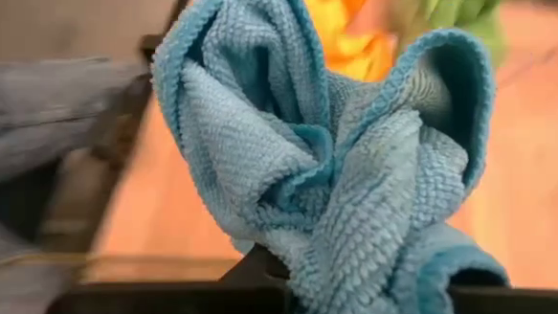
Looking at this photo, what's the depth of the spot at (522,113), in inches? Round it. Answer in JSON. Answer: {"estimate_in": 17}
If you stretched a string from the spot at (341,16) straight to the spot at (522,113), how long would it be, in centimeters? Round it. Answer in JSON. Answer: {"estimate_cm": 30}
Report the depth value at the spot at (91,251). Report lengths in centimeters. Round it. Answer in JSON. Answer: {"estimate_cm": 30}
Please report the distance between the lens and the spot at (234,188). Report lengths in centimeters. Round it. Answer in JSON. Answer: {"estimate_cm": 8}
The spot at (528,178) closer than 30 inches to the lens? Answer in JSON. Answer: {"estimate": true}
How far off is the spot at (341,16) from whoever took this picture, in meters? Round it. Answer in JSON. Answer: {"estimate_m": 0.44}
